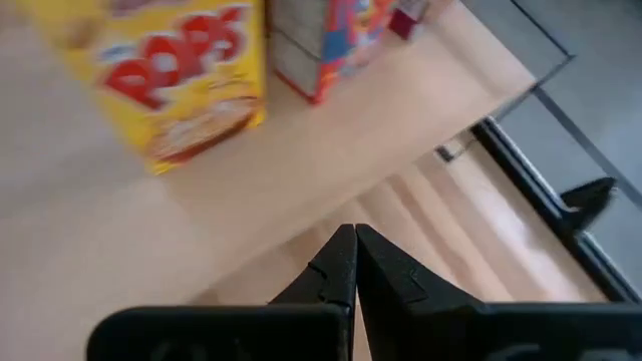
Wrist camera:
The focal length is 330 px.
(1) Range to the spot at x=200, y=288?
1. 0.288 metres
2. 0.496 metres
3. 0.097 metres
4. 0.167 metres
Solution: 4.
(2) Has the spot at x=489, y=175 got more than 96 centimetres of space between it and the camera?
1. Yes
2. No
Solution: 2.
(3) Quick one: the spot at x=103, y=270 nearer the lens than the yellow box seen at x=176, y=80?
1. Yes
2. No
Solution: 2.
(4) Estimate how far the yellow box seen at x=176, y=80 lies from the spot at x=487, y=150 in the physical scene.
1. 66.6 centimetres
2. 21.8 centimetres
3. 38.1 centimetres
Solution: 3.
